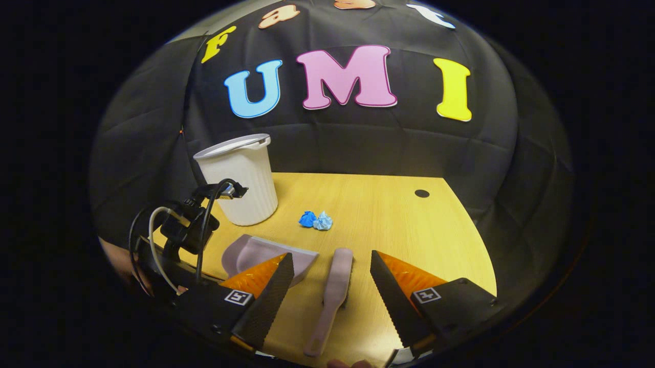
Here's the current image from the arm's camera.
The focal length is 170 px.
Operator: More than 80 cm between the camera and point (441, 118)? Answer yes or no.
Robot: No
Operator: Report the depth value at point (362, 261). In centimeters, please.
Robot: Estimated at 29.7 cm.
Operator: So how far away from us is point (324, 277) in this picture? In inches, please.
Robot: 10.6 in.
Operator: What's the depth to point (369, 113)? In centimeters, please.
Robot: Point (369, 113) sits about 48.0 cm away.
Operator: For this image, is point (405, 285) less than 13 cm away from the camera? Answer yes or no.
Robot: Yes
